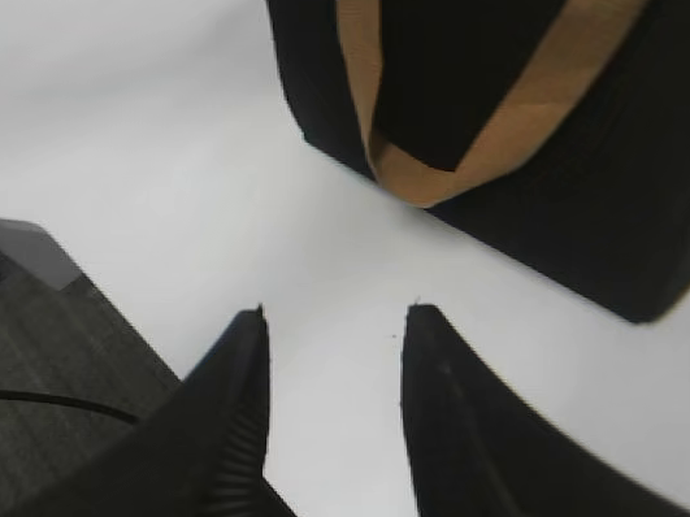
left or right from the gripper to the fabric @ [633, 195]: right
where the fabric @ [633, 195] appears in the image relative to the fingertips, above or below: above
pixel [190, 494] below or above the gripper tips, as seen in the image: below
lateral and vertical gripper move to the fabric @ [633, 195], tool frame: right: 4.9 inches, then down: 1.0 inches
